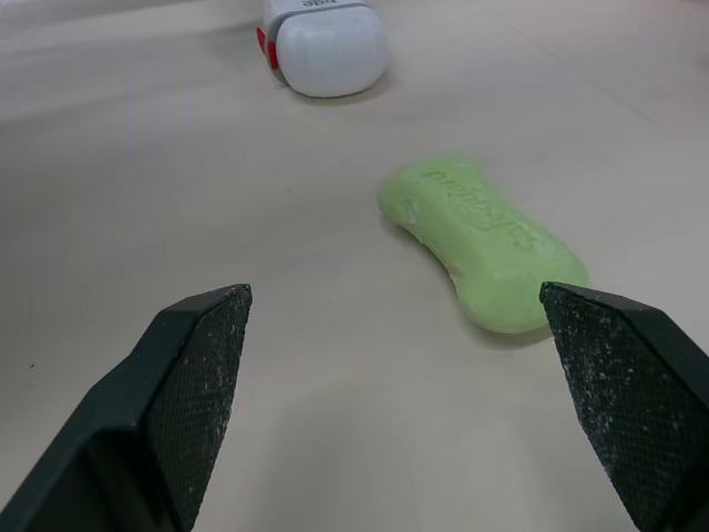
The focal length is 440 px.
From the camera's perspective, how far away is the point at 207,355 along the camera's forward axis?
7.5 cm

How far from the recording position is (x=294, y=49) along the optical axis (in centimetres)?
24.4

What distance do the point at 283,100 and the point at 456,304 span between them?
17.4 centimetres

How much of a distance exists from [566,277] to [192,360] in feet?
0.415

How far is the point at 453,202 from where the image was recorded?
167 mm

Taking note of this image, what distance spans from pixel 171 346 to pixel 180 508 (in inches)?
0.95

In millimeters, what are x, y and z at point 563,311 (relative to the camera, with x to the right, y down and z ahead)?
(45, 10, 94)

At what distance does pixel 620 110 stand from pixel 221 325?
271mm

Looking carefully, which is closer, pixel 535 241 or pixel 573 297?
pixel 573 297

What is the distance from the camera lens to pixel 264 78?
0.285m

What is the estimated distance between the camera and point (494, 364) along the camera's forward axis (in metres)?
0.148

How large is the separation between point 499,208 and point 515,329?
0.047 meters

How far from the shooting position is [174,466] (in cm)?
6.2

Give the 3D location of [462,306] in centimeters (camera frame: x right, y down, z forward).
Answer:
(3.7, 1.4, 15.2)

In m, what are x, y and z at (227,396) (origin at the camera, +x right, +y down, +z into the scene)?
(-0.026, 0.026, 0.086)

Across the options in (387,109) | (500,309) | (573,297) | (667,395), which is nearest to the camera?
(667,395)

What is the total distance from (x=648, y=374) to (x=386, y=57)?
244 millimetres

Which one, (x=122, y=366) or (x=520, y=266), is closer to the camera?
(x=122, y=366)

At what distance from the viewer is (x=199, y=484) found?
71 mm

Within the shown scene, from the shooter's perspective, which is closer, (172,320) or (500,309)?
(172,320)

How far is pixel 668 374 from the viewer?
0.204 feet

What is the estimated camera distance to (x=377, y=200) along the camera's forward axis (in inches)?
8.25

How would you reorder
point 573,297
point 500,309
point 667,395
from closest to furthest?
point 667,395 < point 573,297 < point 500,309
